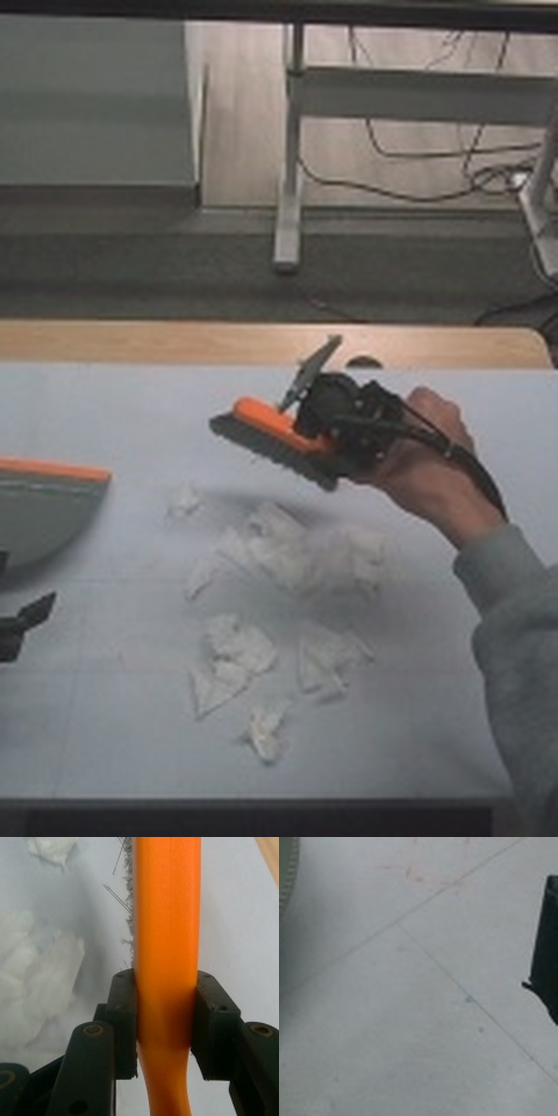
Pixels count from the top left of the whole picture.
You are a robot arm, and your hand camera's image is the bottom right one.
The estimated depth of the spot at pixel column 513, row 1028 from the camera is 17.5 cm.
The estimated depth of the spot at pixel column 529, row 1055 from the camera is 17.0 cm.
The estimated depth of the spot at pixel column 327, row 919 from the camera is 19.3 cm.
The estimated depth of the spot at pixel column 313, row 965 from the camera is 18.2 cm.
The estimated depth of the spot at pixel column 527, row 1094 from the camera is 16.4 cm.
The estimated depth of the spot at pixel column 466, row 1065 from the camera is 16.7 cm.
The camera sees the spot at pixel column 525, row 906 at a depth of 20.1 cm.
